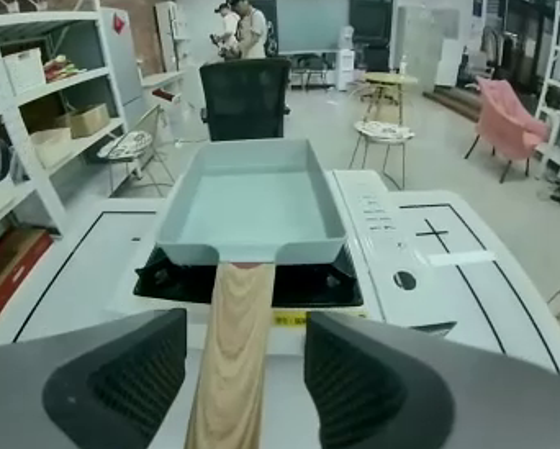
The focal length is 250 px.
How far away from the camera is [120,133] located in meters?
1.810

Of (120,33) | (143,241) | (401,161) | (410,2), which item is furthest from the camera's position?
(410,2)

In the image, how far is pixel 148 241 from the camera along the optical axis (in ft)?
0.869

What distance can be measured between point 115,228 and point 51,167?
117.7cm

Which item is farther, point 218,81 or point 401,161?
point 401,161

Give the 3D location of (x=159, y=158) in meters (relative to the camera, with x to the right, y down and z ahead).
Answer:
(-1.284, -0.701, 2.384)

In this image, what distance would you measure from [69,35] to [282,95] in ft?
6.043

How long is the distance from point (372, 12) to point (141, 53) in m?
4.577

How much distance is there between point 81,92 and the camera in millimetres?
1531

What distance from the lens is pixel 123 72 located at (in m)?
1.676

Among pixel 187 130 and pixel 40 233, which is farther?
pixel 187 130

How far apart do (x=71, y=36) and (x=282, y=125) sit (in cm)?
189.2

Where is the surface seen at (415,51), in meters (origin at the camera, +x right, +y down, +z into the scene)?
(2.759, -3.233, 3.934)

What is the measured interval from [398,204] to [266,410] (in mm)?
408

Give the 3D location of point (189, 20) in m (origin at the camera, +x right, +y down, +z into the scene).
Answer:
(-1.718, -4.095, 3.764)

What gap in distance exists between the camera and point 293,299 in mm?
226

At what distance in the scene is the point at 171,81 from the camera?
2.701 meters

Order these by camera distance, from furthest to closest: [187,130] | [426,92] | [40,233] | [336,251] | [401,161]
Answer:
1. [426,92]
2. [187,130]
3. [401,161]
4. [40,233]
5. [336,251]

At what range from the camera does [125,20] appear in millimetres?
1493

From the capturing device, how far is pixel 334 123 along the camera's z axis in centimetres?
323.3

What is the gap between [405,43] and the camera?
12.646 feet

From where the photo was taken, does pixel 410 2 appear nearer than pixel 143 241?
No

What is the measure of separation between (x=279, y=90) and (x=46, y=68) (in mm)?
1463
